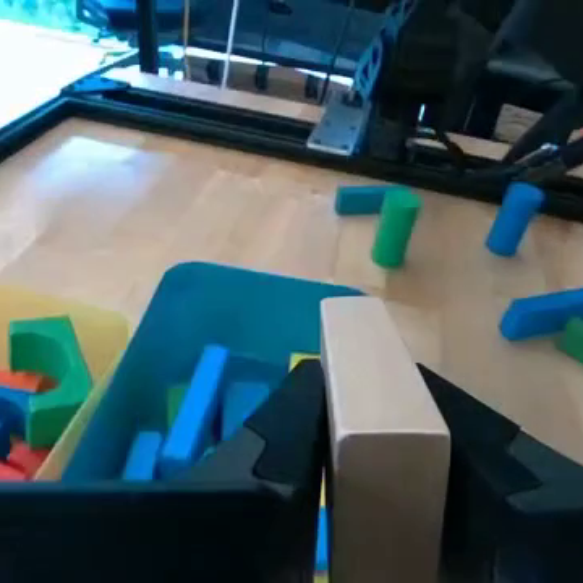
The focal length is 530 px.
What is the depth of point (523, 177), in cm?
53.7
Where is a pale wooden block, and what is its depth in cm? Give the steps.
Position in the image: (389, 434)
Endpoints: (332, 442), (449, 437)
Size in pixels = sqrt((449 - 332)^2 + (442 - 437)^2) = 117 px
Real size: about 1.5 cm
Distance = focal length * real size / size in pixels = 530 * 1.5 / 117 = 6.8 cm
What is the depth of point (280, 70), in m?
3.03
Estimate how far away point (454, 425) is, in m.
0.07
